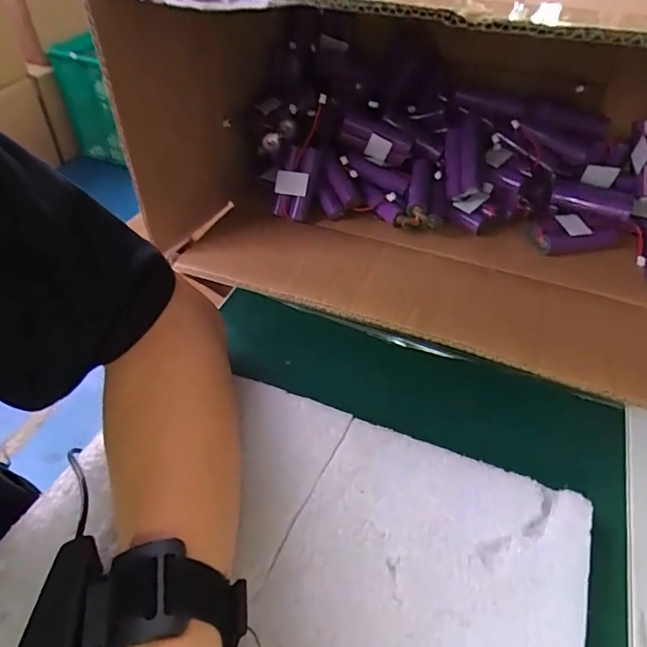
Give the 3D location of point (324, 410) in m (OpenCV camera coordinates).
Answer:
(0.001, 0.055, 0.325)

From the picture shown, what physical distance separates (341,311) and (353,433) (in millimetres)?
113

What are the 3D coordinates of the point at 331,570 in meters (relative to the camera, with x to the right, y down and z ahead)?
(0.004, 0.124, 0.253)

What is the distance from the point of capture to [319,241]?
465 mm

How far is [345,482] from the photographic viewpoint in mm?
289

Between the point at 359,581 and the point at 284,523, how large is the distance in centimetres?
4.8

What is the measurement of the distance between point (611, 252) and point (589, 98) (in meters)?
0.141

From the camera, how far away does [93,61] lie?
1675mm

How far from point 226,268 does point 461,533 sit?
272 mm

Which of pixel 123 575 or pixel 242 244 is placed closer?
pixel 123 575

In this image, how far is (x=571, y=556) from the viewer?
0.262 m

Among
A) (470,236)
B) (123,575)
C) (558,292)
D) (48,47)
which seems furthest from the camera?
(48,47)

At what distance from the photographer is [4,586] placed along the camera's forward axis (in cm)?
24.5

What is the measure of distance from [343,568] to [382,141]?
36.3 cm

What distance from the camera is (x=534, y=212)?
1.542ft

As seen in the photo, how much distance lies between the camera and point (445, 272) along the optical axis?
1.446ft

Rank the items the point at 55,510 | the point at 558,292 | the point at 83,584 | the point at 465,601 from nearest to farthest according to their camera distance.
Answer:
the point at 83,584 < the point at 465,601 < the point at 55,510 < the point at 558,292

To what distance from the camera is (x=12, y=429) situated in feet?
1.243

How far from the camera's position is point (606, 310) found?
1.353 ft

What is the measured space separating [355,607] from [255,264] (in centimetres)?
27.4

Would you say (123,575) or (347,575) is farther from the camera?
(347,575)

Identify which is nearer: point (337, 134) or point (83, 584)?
point (83, 584)

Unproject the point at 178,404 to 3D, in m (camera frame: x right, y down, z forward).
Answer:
(-0.073, 0.041, 0.253)
